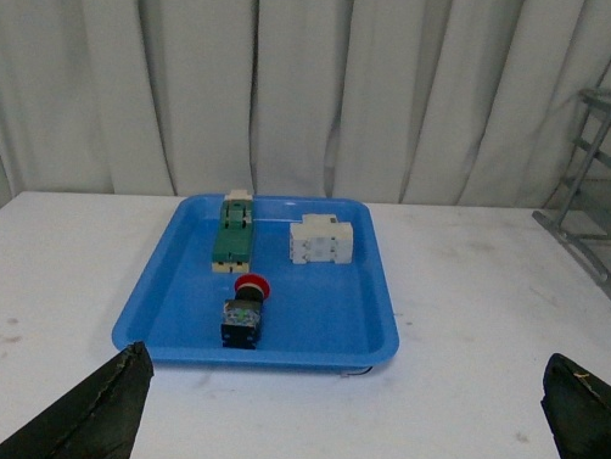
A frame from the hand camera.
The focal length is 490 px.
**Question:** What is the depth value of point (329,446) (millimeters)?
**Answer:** roughly 375 mm

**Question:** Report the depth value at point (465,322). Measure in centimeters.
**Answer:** roughly 52 cm

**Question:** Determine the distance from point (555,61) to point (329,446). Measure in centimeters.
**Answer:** roughly 54 cm

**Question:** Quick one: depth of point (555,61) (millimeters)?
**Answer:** roughly 617 mm

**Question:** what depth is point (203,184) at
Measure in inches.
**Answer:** roughly 28 in

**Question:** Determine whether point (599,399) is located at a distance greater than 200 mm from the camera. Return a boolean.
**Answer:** false

